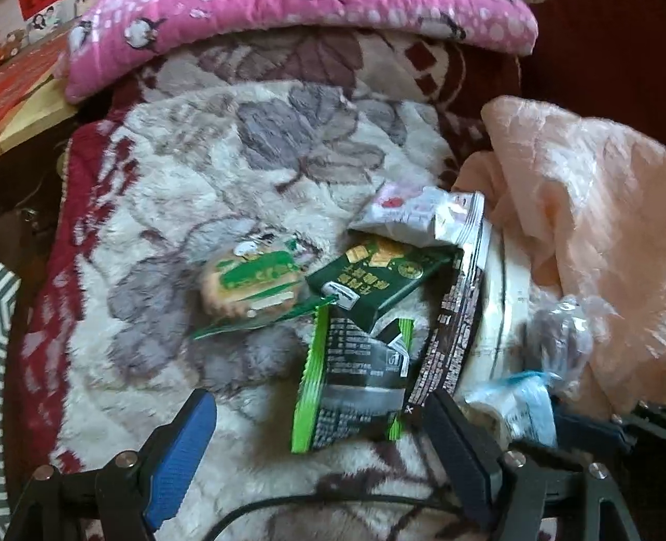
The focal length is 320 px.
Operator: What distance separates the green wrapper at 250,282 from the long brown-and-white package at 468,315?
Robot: Just about 120 mm.
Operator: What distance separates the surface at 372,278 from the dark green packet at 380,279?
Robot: Just about 4 mm.
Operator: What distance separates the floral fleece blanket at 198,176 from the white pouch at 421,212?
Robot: Just about 159 mm.
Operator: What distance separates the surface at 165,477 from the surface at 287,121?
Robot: Just about 264 mm.
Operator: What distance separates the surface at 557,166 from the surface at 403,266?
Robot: Just about 129 mm.
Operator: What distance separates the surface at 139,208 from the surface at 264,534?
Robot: Just about 221 mm.
